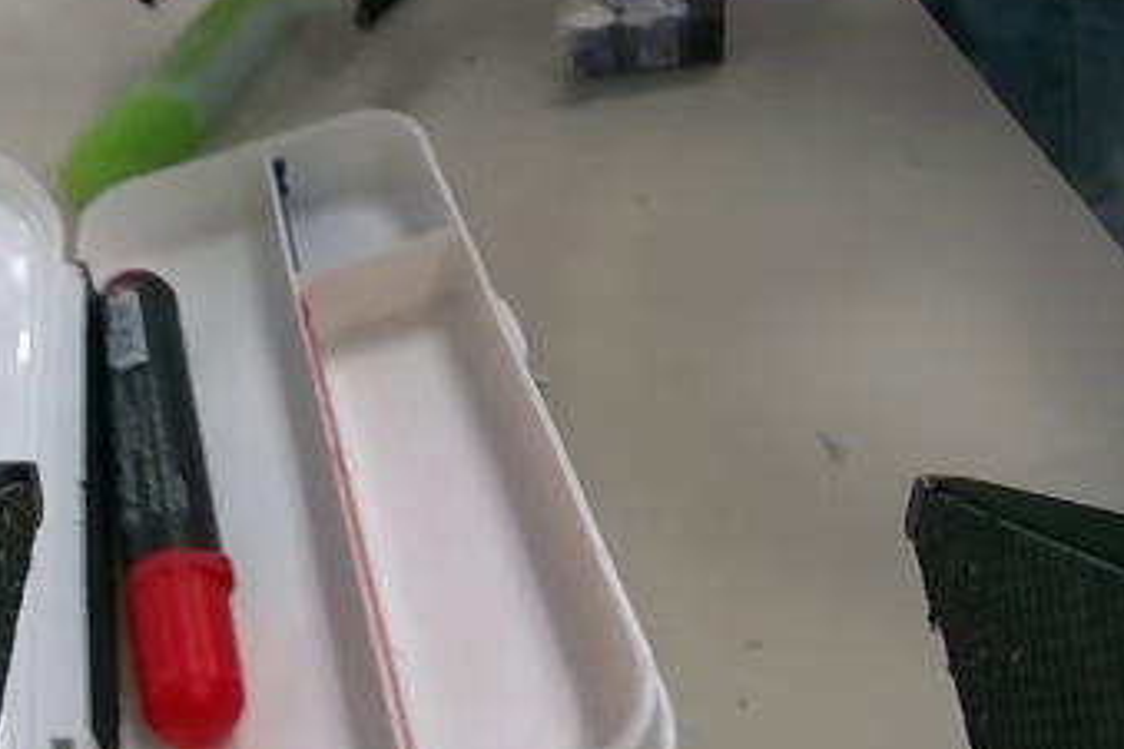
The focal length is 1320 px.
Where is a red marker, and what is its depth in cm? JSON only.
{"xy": [180, 578], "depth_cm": 23.3}
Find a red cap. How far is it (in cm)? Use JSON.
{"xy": [187, 661], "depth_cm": 22.1}
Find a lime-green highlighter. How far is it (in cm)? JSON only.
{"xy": [160, 127], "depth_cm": 36.9}
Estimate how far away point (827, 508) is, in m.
0.232
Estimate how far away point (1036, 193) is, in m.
0.287
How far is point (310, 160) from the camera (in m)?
0.336
